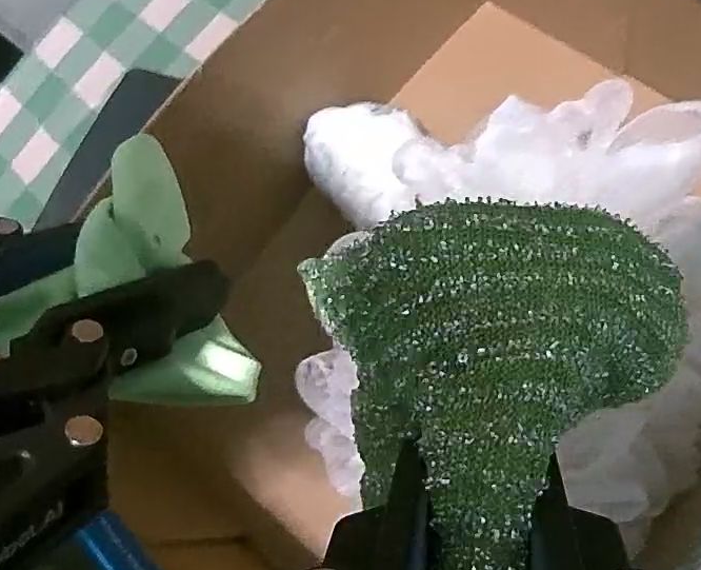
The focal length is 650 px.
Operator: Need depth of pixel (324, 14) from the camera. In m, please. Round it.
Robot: 0.26 m
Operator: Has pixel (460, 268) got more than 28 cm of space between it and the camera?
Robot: nope
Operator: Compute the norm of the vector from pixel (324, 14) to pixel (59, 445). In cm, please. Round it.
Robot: 21 cm
